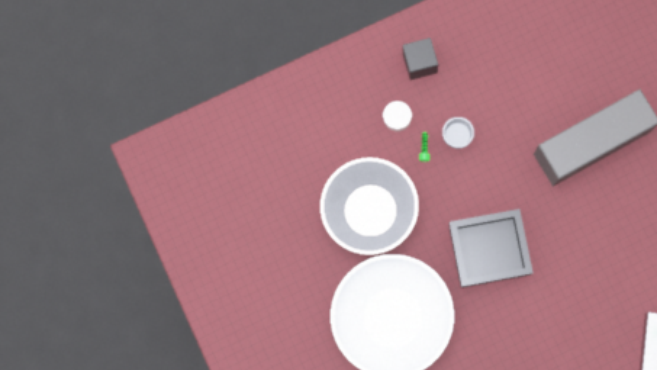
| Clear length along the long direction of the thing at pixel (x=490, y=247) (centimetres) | 6.7 |
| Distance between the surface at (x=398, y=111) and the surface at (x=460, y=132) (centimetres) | 7.8 |
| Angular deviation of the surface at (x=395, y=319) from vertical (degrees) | 90 |
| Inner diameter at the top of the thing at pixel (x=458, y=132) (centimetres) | 3.2 |
